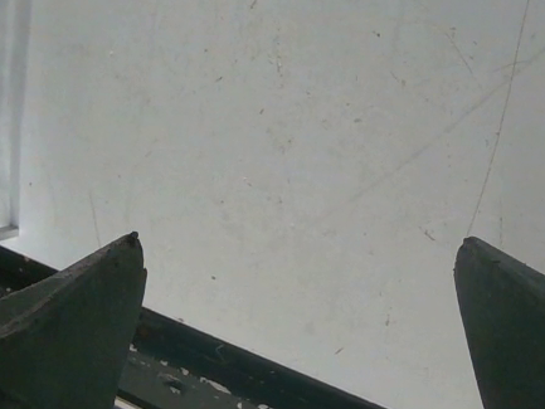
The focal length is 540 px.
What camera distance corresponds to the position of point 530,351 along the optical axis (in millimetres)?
99

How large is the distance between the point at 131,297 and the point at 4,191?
13.64 inches

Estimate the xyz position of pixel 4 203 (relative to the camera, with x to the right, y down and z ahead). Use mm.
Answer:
(-212, -1, 442)

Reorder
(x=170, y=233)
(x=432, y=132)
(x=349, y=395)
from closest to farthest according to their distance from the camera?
(x=432, y=132) → (x=349, y=395) → (x=170, y=233)

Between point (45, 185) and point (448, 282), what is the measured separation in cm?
29.9

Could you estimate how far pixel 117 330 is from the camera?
0.13 meters

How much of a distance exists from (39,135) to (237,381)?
23.1cm

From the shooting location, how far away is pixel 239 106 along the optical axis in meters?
0.34

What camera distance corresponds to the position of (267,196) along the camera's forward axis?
1.112 ft

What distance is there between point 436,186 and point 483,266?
0.17 metres

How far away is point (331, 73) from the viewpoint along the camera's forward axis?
12.02 inches

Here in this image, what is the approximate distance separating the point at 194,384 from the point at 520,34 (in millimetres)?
307

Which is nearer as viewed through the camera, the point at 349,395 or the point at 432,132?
the point at 432,132

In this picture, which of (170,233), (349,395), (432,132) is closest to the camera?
(432,132)

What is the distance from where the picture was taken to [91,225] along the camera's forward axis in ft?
1.34

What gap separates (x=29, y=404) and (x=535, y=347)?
3.46 inches

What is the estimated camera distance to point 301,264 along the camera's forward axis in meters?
0.34

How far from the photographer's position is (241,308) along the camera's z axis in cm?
36.5

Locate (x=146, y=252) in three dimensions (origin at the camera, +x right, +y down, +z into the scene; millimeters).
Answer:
(-88, 33, 390)

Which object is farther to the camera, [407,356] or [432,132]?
[407,356]

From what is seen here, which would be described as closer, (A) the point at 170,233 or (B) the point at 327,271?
(B) the point at 327,271

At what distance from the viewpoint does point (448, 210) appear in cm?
29.3

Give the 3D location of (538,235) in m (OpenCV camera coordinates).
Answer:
(0.139, 0.016, 0.276)
